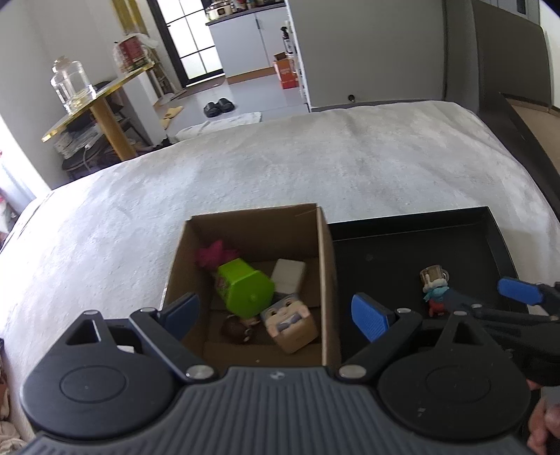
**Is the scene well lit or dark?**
The scene is well lit.

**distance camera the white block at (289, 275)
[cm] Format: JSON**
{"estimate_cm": 28.9}

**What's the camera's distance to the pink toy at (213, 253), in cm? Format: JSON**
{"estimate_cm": 28.2}

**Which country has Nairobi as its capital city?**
Kenya

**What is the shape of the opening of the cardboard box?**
The opening of the box is roughly rectangular.

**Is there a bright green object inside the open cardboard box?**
Yes, a bright green object is inside the box.

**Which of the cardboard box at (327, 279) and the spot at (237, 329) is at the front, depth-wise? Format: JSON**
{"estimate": "cardboard box"}

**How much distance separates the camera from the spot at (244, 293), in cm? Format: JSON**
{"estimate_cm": 25.4}

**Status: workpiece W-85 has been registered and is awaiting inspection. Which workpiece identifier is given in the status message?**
W-85

